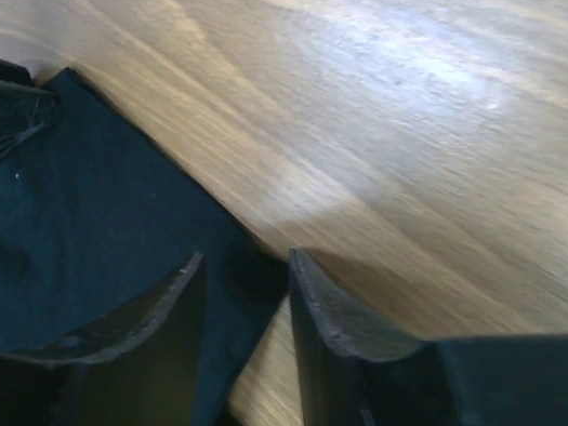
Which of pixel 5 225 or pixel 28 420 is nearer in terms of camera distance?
pixel 28 420

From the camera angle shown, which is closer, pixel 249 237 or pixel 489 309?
pixel 489 309

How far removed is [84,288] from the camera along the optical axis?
216 millimetres

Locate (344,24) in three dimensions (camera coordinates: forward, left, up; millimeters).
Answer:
(128, -18, 57)

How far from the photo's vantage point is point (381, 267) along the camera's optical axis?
13.3 centimetres

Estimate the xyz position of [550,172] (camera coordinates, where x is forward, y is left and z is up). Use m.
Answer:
(0.105, -0.064, 0.010)

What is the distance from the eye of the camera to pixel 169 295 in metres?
0.101

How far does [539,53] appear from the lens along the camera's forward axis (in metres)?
0.103

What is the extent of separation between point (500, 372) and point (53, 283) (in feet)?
0.802

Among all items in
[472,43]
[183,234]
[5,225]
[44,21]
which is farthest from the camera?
[5,225]

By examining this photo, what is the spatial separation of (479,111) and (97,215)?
16.9cm

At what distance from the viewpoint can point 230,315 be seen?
0.544 ft

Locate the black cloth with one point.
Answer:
[76, 213]

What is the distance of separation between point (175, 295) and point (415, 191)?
0.072m

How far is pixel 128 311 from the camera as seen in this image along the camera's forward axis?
0.090 meters

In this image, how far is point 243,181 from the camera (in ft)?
0.522

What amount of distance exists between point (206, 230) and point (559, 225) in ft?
0.378

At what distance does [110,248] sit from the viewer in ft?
0.655
